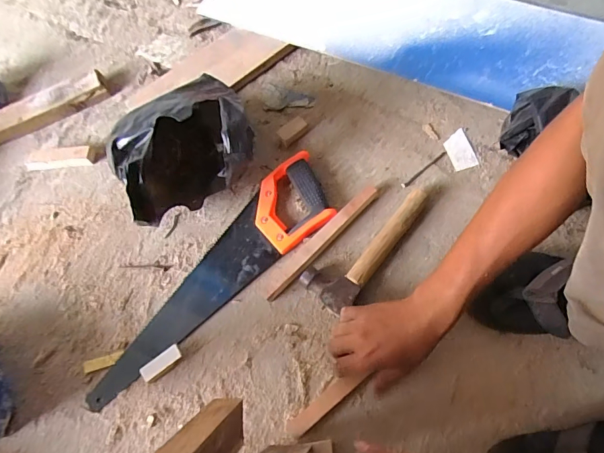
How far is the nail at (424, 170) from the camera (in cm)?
62.2
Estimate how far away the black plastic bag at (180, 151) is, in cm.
57.0
